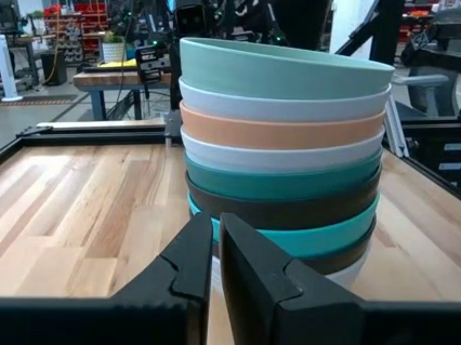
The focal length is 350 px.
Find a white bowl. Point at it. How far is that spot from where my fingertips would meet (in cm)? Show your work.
Where the fingertips would meet: pixel (220, 230), depth: about 11.0 cm
White bowl: pixel (219, 105), depth: about 21.7 cm
Ahead = object depth - fingertip depth = 21.7 - 11.0 = 10.7 cm
Right of the fingertips: about 0.9 cm
Down from the fingertips: about -5.9 cm
Total distance = sqrt(ahead^2 + right^2 + down^2) = sqrt(10.7^2 + 0.9^2 + (-5.9)^2) = 12.3 cm
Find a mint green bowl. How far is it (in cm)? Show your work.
Pixel: (247, 69)
Edge pixels: (181, 62), (387, 84)
Span in the image = sqrt((387 - 181)^2 + (84 - 62)^2) = 207 px
Actual span: about 12.8 cm
Distance = focal length * actual span / span in the image = 350 * 12.8 / 207 = 21.6 cm
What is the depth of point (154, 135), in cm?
75.4
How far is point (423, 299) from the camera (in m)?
0.317
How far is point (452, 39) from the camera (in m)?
0.813
